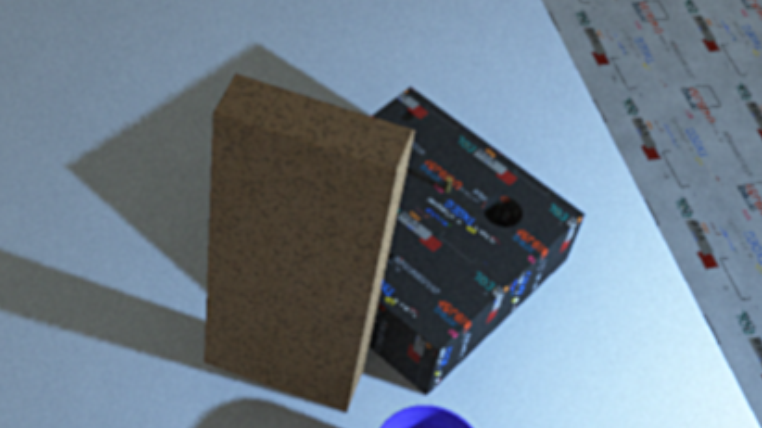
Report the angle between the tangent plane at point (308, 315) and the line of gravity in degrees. 0°
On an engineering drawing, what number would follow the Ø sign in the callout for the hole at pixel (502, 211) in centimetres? 2.8 cm
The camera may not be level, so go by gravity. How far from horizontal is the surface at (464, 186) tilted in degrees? 0°
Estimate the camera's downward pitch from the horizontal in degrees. 52°
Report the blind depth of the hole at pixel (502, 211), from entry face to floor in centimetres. 2.8 cm
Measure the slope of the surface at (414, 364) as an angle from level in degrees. 90°
